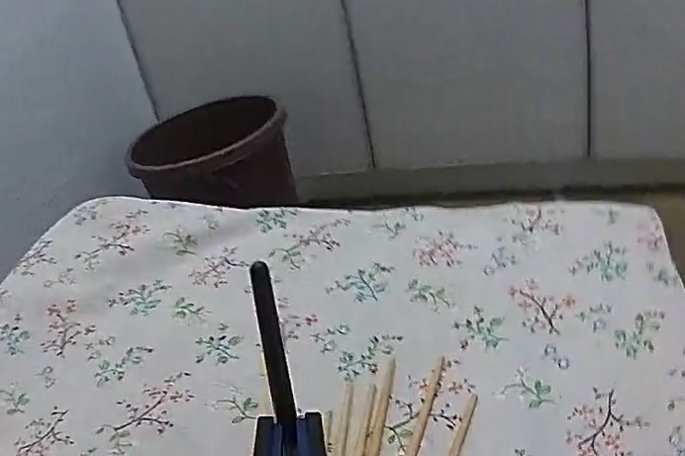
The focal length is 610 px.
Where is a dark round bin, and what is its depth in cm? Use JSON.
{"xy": [242, 158], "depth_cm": 82.8}
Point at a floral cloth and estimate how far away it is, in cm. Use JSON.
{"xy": [104, 386], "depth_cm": 46.8}
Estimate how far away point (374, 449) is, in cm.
37.0
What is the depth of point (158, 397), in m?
0.448
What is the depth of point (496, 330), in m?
0.422
